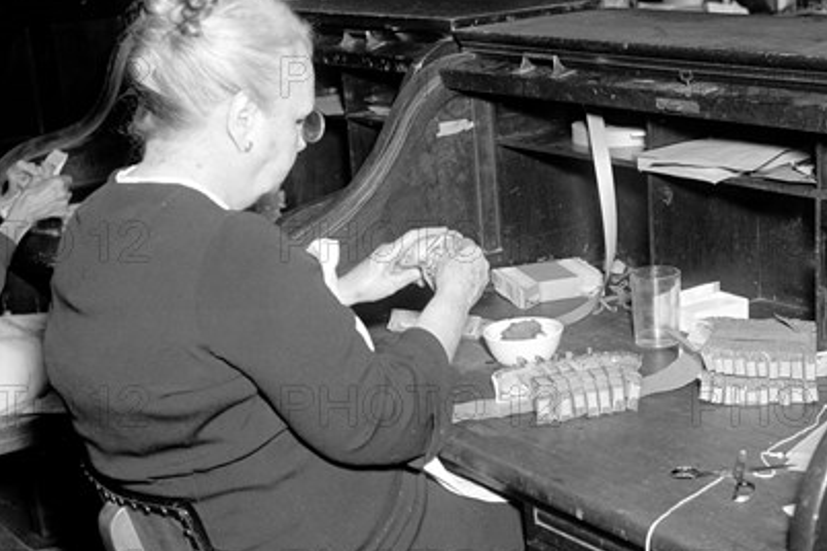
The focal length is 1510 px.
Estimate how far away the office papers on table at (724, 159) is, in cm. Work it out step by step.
Opposite edges: (636, 161), (808, 161)
Physical size ≈ 29.0 cm
Apparent size = 808 − 636 = 172 px
Depth = focal length × physical size / apparent size = 1510 × 29.0 / 172 = 254.6 cm
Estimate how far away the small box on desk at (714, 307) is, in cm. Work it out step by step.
Opposite edges: (679, 317), (749, 300)
Physical size ≈ 12.9 cm
Apparent size = √((749 − 679)² + (317 − 300)²) = 72 px
Depth = focal length × physical size / apparent size = 1510 × 12.9 / 72 = 270.5 cm
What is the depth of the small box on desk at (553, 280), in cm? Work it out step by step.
Opposite edges: (494, 290), (602, 276)
Physical size ≈ 21.0 cm
Apparent size = √((602 − 494)² + (290 − 276)²) = 109 px
Depth = focal length × physical size / apparent size = 1510 × 21.0 / 109 = 290.9 cm
